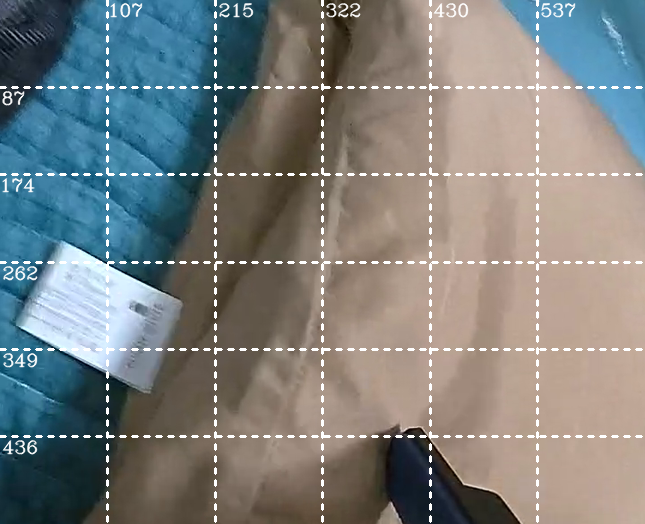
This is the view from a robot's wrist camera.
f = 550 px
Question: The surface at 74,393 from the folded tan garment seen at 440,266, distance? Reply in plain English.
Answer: Straight-line distance, the surface at 74,393 to the folded tan garment seen at 440,266: 9.5 centimetres.

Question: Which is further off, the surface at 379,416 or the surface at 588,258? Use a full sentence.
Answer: Out of the surface at 379,416 and the surface at 588,258, the one further from the camera is the surface at 588,258.

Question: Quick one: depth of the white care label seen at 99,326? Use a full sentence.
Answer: In this image, the depth of the white care label seen at 99,326 is roughly 12.6 centimetres.

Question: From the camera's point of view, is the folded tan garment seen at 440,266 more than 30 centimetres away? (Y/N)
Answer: N.

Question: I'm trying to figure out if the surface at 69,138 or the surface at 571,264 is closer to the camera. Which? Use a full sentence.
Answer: Of the surface at 69,138 and the surface at 571,264, the lower depth value goes to the surface at 69,138.

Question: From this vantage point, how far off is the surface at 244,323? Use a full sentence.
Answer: Measured from the camera, the surface at 244,323 is 11.5 centimetres away.

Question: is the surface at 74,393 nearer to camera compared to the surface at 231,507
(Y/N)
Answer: N.

